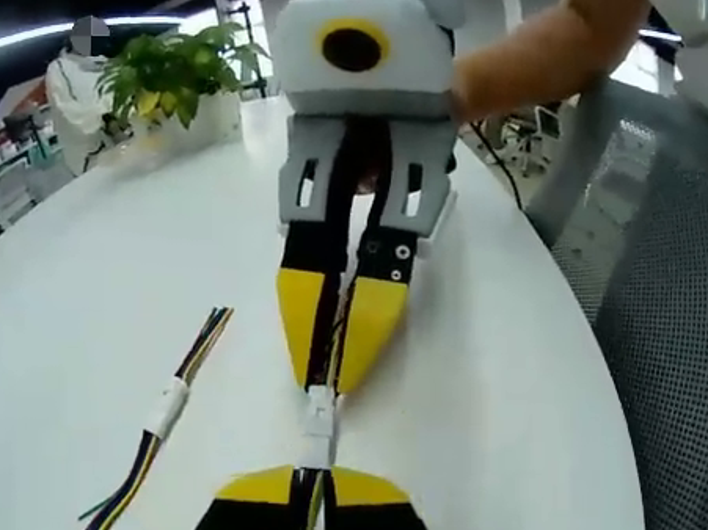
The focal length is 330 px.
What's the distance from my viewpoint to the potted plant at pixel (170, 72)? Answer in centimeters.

51 centimeters

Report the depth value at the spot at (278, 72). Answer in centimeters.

13 centimeters

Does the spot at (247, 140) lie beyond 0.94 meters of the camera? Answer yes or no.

no

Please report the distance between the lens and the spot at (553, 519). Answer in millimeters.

88 millimeters

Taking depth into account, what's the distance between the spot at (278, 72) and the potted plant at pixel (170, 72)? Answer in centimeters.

59 centimeters

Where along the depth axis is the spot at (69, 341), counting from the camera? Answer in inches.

7 inches

